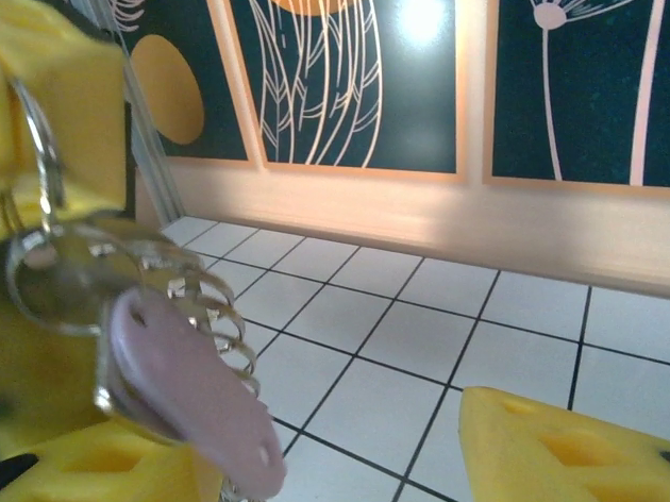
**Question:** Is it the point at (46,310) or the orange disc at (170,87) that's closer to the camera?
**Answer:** the point at (46,310)

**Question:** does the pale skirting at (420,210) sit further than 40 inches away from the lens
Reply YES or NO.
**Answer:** NO

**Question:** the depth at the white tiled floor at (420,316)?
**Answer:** about 18.8 inches

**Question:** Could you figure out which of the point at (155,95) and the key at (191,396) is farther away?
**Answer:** the point at (155,95)

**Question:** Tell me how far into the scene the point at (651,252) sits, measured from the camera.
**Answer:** about 17.8 inches

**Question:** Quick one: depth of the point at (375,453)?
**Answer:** about 13.5 inches

